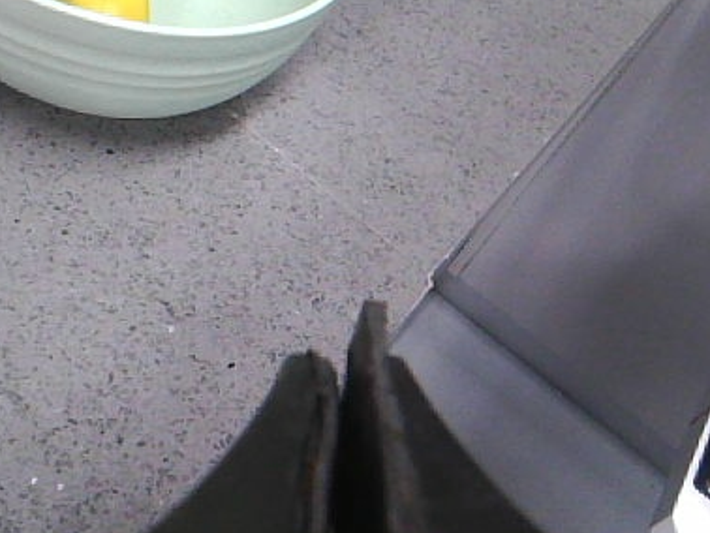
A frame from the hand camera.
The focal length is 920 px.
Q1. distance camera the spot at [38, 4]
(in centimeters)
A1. around 29.3 cm

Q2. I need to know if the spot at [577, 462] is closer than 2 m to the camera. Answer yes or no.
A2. yes

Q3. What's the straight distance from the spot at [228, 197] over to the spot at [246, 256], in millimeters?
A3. around 31 mm

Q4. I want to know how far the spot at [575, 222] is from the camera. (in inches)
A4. around 47.0 in

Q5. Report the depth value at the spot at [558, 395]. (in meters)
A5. around 1.335 m

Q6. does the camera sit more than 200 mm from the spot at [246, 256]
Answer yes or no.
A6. yes

